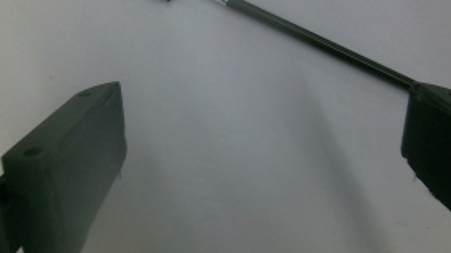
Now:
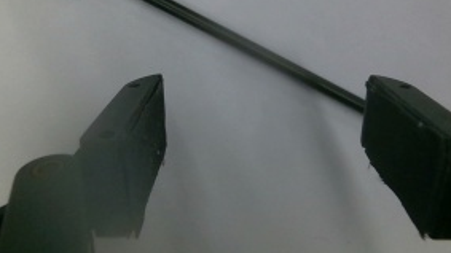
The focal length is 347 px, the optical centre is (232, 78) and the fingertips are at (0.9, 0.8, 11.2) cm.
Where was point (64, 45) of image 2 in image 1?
[158, 48]
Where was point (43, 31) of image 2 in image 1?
[140, 36]
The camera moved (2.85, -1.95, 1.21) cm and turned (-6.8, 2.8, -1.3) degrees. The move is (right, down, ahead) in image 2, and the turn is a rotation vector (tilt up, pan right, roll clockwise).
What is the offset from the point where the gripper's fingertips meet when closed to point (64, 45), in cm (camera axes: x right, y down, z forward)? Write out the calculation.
In image 1: (158, 48)
Lens distortion: small
Corrected for the turn = (158, 48) rotated by (6.8, -2.8, 1.3) degrees = (140, 3)
Parallax in x = 140 − 64 = 76 px
Pixels from centre = 140 − 232 = -92 px
Depth = (focal length × move right − pixels from centre × move ahead) ÷ parallax = (347 × 2.85 − (-92) × 1.21) ÷ 76 = (988.95 − (-111.32)) ÷ 76 = 1100.27 ÷ 76 = 14.5 cm
Right of the camera = (x − centre x) × depth ÷ focal length = (64 − 232) × 14.5 ÷ 347 = -7.0 cm
Down from the camera = (y − centre y) × depth ÷ focal length = (45 − 78) × 14.5 ÷ 347 = -1.4 cm
Offset = (right, down, depth) − fingertips = (-7.0, -1.4, 14.5) − (0.9, 0.8, 11.2) = (-7.9, -2.2, 3.3) cm
Would the fingertips close on that exact spot? no
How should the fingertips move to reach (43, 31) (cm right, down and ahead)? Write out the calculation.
In image 1: (140, 36)
Lens distortion: small
Corrected for the turn = (140, 36) rotated by (6.8, -2.8, 1.3) degrees = (121, -10)
Parallax in x = 121 − 43 = 78 px
Pixels from centre = 121 − 232 = -111 px
Depth = (focal length × move right − pixels from centre × move ahead) ÷ parallax = (347 × 2.85 − (-111) × 1.21) ÷ 78 = (988.95 − (-134.31)) ÷ 78 = 1123.26 ÷ 78 = 14.4 cm
Right of the camera = (x − centre x) × depth ÷ focal length = (43 − 232) × 14.4 ÷ 347 = -7.8 cm
Down from the camera = (y − centre y) × depth ÷ focal length = (31 − 78) × 14.4 ÷ 347 = -2.0 cm
Offset = (right, down, depth) − fingertips = (-7.8, -2.0, 14.4) − (0.9, 0.8, 11.2) = (-8.7, -2.8, 3.2) cm
Would the fingertips close on that exact spot? no
